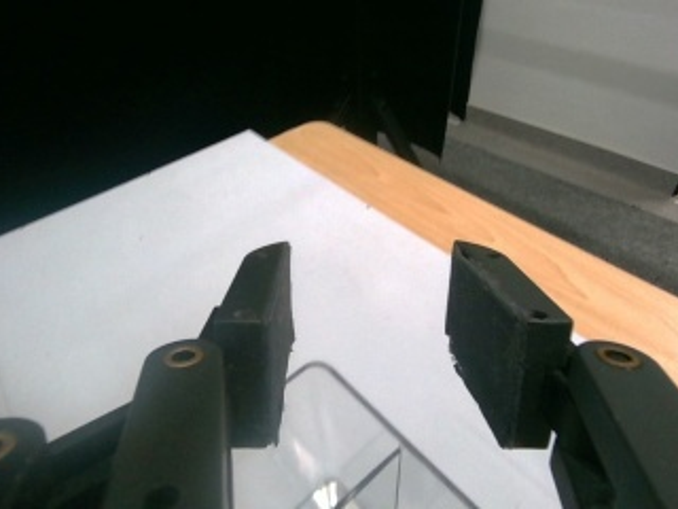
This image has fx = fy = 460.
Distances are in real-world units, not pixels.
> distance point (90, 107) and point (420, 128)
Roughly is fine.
Approx. 93 centimetres.
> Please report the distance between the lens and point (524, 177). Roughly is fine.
Approx. 158 centimetres.
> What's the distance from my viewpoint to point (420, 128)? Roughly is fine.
Approx. 140 centimetres.
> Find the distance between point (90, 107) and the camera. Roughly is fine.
Approx. 77 centimetres.
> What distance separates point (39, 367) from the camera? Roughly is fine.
Approx. 29 centimetres.
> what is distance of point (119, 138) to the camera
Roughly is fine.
Approx. 83 centimetres.
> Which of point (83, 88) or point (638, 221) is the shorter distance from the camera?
Point (83, 88).
